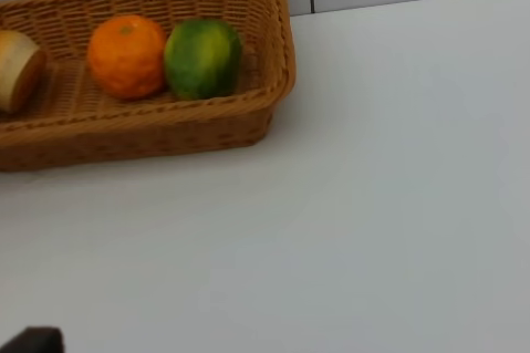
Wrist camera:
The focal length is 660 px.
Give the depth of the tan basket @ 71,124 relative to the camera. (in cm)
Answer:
50.3 cm.
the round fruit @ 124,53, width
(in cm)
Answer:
6.4 cm.
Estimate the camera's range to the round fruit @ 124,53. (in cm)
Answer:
56.6 cm.
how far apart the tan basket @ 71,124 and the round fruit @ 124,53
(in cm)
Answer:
9.4 cm.
